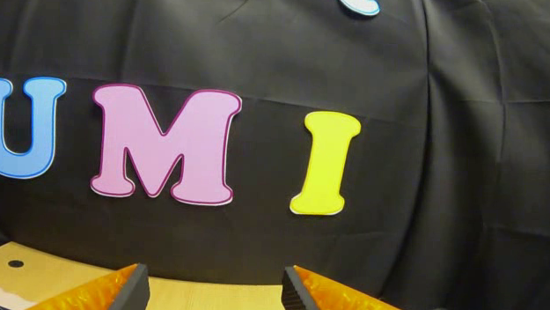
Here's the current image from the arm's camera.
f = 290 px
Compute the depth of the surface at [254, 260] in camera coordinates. ~760 millimetres
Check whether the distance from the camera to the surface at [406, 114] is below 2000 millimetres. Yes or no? yes
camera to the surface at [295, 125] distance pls ~720 millimetres
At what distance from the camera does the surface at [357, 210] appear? ~815 millimetres
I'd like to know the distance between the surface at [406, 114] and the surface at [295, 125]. ~397 millimetres
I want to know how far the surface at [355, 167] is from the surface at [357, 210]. ~148 millimetres
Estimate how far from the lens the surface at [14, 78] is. ~474 millimetres
